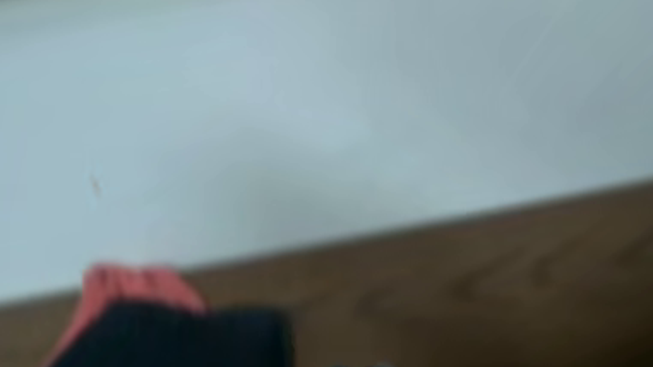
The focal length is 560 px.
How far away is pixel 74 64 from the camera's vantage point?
50.3 centimetres

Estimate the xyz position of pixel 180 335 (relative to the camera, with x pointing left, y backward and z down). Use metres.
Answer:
(0.153, -0.595, 0.160)

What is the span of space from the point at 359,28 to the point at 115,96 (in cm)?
23.3

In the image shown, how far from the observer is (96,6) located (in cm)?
47.0

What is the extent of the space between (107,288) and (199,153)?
225 millimetres

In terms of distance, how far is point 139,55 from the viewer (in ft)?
1.644

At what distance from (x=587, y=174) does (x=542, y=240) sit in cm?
10.1

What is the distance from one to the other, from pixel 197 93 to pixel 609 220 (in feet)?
1.643

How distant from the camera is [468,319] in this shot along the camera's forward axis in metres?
0.607

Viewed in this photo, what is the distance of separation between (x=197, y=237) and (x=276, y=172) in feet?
0.464

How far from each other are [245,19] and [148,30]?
8.3 cm

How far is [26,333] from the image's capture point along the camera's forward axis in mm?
696

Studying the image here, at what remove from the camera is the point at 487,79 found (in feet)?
1.814

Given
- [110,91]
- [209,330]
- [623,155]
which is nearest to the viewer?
[110,91]

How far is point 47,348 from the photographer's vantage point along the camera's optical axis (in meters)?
0.675

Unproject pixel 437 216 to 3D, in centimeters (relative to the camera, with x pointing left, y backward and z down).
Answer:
(-14.1, -69.8, 4.2)

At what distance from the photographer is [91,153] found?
57.3 cm

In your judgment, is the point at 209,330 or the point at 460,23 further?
the point at 209,330

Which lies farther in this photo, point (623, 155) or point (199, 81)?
point (623, 155)

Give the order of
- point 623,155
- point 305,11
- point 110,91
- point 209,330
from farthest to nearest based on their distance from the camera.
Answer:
point 623,155
point 209,330
point 110,91
point 305,11

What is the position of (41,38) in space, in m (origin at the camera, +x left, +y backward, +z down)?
(0.239, -0.484, -0.122)

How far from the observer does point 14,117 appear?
21.07 inches

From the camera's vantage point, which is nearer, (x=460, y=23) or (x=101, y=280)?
(x=460, y=23)
